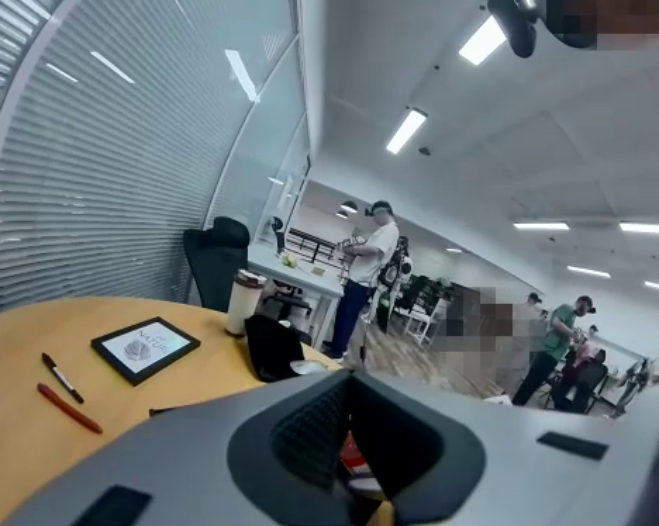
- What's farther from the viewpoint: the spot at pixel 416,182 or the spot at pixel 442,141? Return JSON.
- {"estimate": "spot at pixel 416,182"}
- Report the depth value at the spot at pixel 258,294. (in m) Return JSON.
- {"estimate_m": 0.58}
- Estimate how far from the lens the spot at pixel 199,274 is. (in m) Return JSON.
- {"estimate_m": 1.02}
